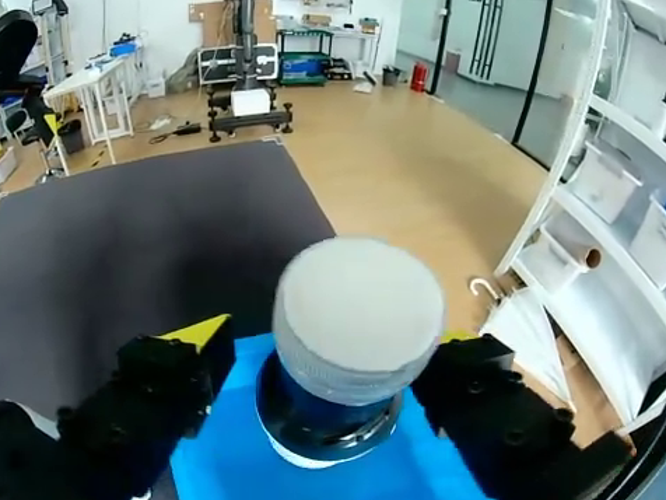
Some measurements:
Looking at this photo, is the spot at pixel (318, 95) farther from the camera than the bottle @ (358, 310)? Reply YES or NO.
YES.
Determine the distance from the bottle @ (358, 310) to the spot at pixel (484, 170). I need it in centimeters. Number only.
256
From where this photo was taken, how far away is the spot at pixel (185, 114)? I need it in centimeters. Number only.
247
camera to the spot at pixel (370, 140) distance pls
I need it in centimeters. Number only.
231
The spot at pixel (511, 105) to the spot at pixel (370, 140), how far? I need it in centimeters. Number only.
184
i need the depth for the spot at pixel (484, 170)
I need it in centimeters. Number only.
219
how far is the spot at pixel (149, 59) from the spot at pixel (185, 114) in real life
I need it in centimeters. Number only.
139
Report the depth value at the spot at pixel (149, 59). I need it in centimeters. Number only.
265
